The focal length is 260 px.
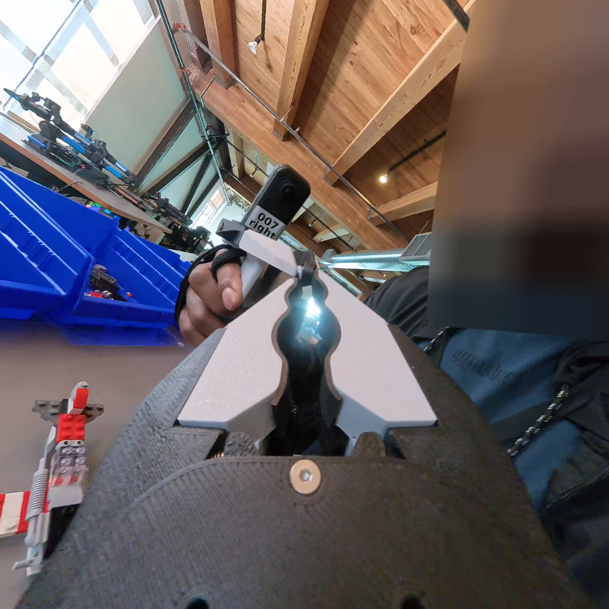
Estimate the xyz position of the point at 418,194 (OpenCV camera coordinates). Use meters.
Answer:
(1.700, -1.643, 3.809)

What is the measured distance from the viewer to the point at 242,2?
10.020 feet

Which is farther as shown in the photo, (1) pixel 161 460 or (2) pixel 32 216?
(2) pixel 32 216

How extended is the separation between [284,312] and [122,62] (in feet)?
16.103

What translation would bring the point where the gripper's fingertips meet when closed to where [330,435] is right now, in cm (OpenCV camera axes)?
(3.2, 18.0, 16.8)

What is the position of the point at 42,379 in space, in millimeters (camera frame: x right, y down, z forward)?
(-259, 74, 253)

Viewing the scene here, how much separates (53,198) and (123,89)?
4504 millimetres

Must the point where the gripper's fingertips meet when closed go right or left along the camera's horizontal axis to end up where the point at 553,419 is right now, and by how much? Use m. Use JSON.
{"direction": "right", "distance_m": 0.186}

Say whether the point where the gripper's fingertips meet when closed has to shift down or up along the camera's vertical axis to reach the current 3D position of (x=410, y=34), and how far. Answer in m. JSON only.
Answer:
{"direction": "up", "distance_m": 2.352}

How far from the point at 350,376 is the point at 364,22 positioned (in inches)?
140.74

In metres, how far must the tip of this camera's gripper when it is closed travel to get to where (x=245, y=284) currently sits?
0.055

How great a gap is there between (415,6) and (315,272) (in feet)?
10.464

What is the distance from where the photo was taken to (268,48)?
11.223 ft

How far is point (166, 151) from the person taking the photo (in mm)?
4887

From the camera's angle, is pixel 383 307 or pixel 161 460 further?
pixel 383 307

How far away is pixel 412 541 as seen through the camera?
0.042 metres

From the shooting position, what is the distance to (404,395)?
7.0 centimetres

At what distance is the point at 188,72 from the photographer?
4.221m

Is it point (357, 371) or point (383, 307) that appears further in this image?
point (383, 307)

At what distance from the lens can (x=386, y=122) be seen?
2854mm

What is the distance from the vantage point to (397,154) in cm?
357.7

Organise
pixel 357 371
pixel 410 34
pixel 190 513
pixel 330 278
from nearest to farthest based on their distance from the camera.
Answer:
pixel 190 513, pixel 357 371, pixel 330 278, pixel 410 34

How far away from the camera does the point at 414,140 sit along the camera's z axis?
319.2 cm

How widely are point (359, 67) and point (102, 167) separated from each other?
2807 millimetres

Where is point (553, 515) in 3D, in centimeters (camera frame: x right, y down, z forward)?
(15.6, 13.3, 16.0)

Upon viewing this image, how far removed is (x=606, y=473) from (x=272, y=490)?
0.741 feet

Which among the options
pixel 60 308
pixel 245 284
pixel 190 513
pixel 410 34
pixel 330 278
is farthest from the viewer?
pixel 410 34
